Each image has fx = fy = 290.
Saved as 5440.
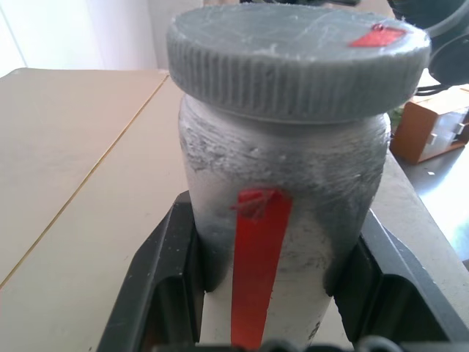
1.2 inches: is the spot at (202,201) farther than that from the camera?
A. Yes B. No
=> A
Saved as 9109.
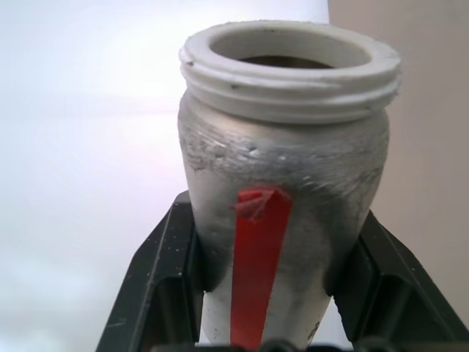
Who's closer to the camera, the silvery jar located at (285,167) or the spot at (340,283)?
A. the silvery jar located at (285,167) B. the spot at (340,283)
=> A
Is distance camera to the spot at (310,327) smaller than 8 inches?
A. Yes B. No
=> A
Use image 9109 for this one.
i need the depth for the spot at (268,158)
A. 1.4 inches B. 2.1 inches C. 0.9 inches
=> B
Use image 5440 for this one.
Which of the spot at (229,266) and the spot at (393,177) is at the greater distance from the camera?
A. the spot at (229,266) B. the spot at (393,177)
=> B
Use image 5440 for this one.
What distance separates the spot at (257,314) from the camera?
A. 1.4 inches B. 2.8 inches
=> B
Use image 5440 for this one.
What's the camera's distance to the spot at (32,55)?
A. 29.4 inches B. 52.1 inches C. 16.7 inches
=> A
